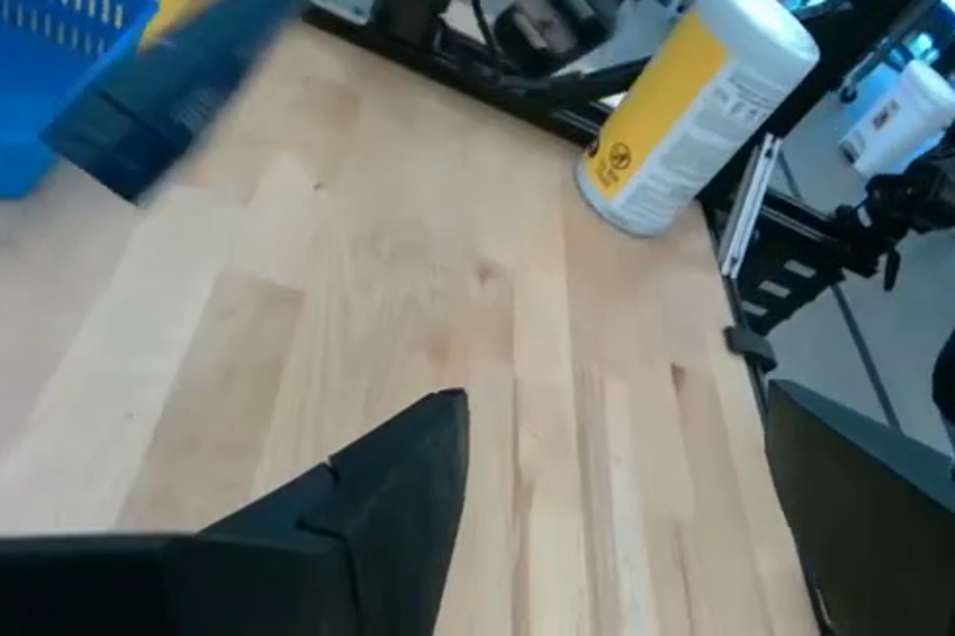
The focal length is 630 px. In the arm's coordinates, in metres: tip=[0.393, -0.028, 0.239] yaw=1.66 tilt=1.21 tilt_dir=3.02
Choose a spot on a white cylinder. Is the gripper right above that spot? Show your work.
White cylinder: at (685, 102)
Spot straight below the gripper: below the picture
Error right in the picture ~ 0.153 m
Error up in the picture ~ 0.402 m
Picture right, in the arm's axes = (cos(yaw), sin(yaw)) = (cos(1.66), sin(1.66)) = (-0.089, 0.996)
Picture up, in the arm's axes = (-sin(yaw), cos(yaw)) = (-0.996, -0.089)
Move = error right * picture right + error up * picture up = 0.153 * (-0.089, 0.996) + 0.402 * (-0.996, -0.089) = (-0.414, 0.117) m
New position = tip + move = (0.393, -0.028) + (-0.414, 0.117) = (-0.021, 0.089) m
Length of the move = sqrt((-0.414)**2 + 0.117**2) = 0.430 m
Lined up (within 0.02 m)? 0.430 >= 0.02, so no
